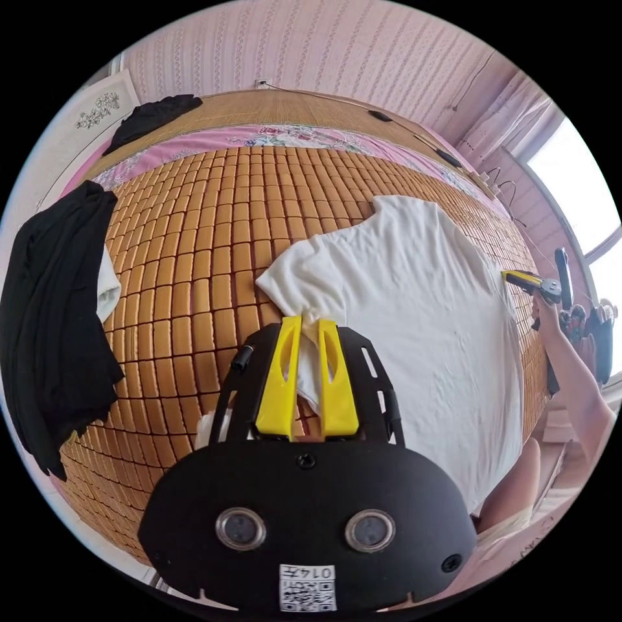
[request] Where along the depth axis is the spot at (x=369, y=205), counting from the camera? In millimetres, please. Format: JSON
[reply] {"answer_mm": 262}
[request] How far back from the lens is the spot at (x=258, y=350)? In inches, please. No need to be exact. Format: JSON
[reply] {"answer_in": 4}
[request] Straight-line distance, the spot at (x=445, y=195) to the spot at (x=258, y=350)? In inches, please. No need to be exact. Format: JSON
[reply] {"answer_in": 24}
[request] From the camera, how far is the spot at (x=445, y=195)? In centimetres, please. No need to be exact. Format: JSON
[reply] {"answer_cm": 37}
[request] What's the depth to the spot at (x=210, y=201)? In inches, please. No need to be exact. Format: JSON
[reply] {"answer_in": 8}
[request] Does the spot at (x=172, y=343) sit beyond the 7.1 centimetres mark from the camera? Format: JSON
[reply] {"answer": true}
